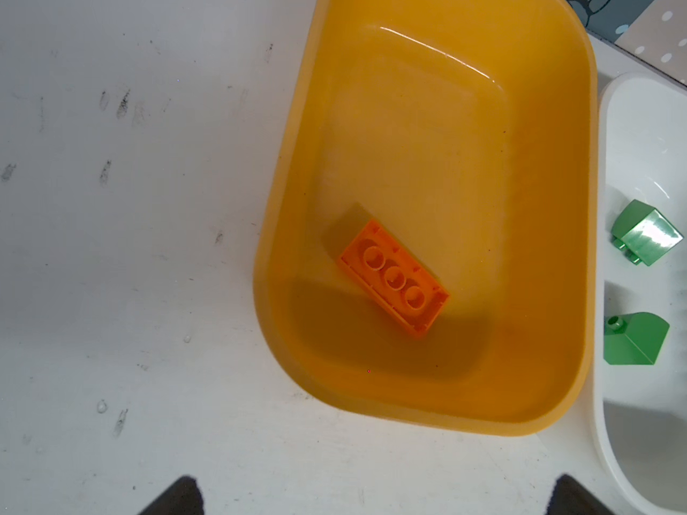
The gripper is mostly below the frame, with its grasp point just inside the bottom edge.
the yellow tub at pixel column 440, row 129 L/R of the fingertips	right
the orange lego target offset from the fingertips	0.4cm to the right, 0.7cm up, 12.8cm forward
